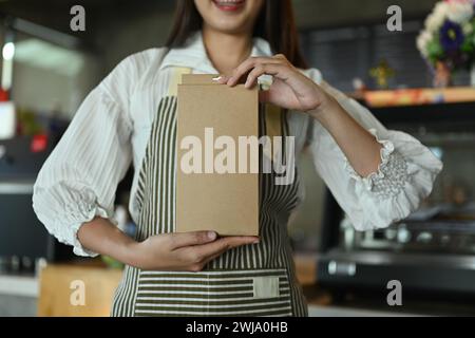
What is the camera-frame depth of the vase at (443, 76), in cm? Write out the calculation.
Edges: (441, 61), (441, 87)
Actual size across the line of sight ≈ 6.2 cm
Apparent size = 87 − 61 = 26 px
Focal length ≈ 600 px
Distance from the camera = focal length × actual size ÷ apparent size = 600 × 6.2 ÷ 26 = 143.1 cm
